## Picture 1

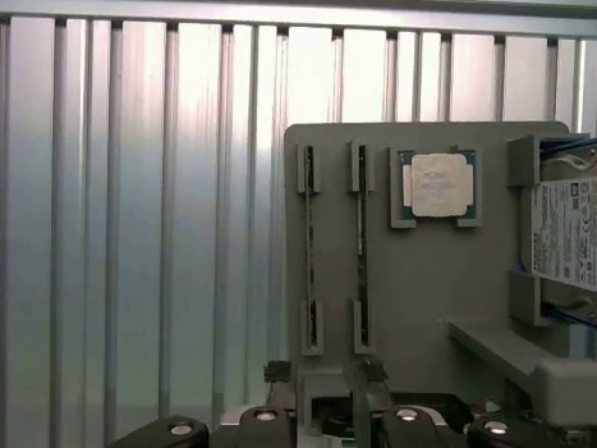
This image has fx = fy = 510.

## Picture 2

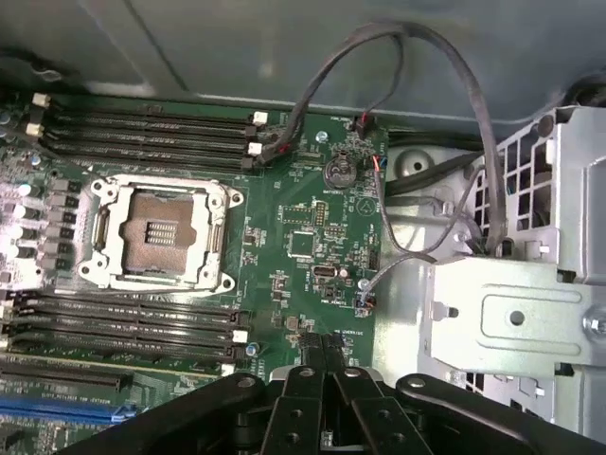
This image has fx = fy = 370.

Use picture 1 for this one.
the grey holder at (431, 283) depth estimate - 36.0 cm
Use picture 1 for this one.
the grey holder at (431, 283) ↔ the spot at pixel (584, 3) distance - 23.5 cm
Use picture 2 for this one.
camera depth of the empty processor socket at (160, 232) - 24.4 cm
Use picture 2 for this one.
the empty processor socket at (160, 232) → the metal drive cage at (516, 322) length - 20.7 cm
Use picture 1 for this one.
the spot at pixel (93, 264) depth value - 36.3 cm
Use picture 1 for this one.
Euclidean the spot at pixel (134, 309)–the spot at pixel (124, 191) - 8.5 cm
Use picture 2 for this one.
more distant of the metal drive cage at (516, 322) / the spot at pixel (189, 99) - The spot at pixel (189, 99)
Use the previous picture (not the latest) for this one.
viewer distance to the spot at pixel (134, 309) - 36.4 cm
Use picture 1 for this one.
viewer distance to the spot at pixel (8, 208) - 36.1 cm
